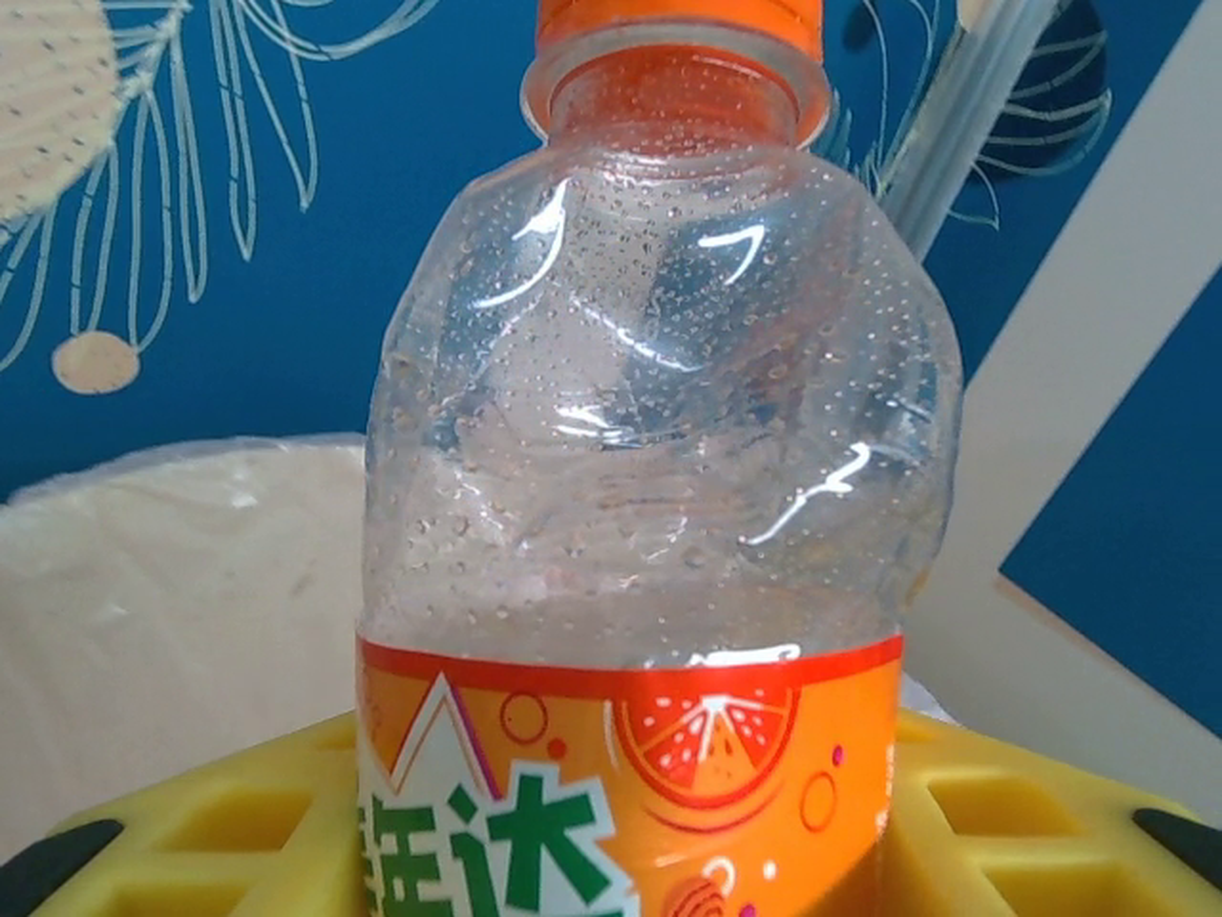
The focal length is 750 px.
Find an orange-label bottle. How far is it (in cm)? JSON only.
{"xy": [707, 791], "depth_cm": 5.1}
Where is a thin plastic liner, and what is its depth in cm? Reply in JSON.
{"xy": [180, 583], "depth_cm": 20.5}
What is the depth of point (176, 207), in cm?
35.4
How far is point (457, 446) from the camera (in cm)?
6.8
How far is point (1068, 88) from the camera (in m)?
0.593
